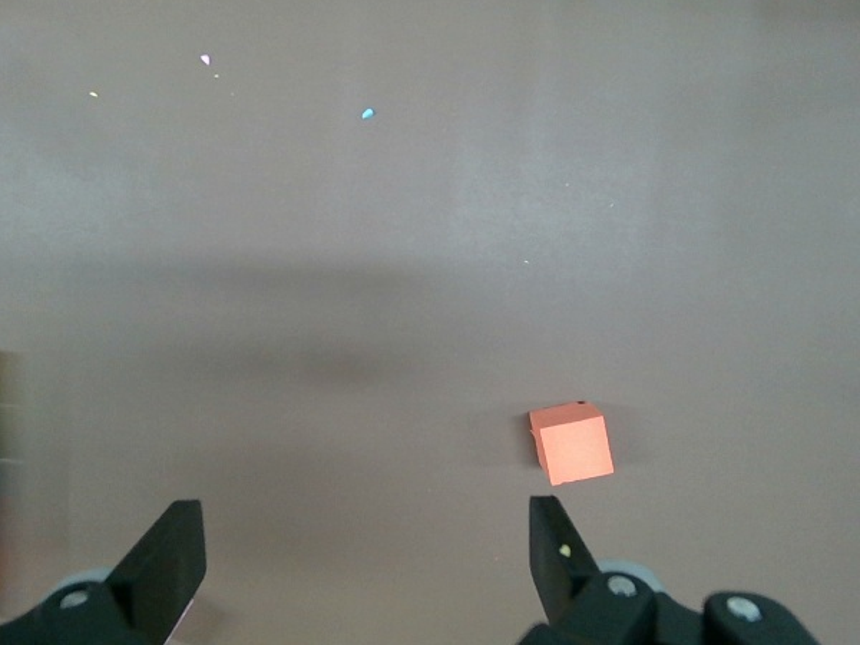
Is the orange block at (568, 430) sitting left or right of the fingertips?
Right.

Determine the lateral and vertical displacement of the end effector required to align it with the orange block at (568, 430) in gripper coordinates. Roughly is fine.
7 inches right, 4 inches down.

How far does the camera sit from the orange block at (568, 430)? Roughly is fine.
21 inches.

